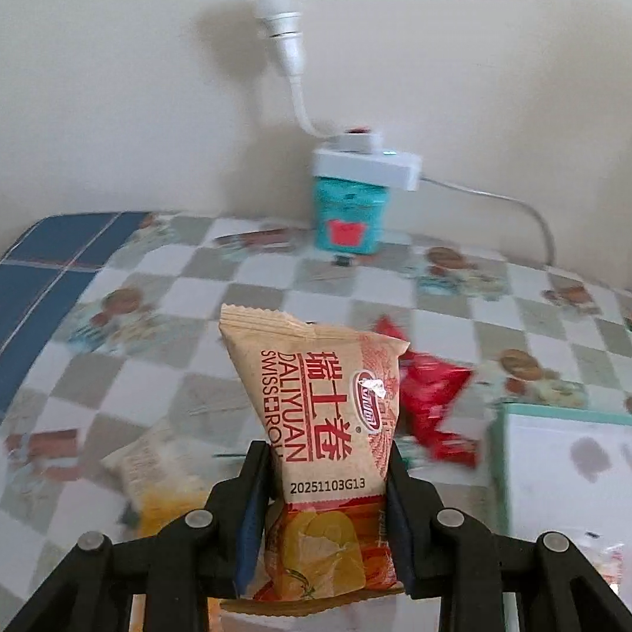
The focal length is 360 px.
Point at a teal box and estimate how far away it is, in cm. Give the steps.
Pixel: (348, 205)
Endpoints: (316, 212), (382, 222)
Span in the image = √((382 − 316)² + (222 − 212)²) = 67 px
True span ≈ 7.5 cm
Depth = focal length × true span / span in the image = 360 × 7.5 / 67 = 40.3 cm
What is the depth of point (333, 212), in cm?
38.3
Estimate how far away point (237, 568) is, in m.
0.07
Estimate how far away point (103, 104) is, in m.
0.35
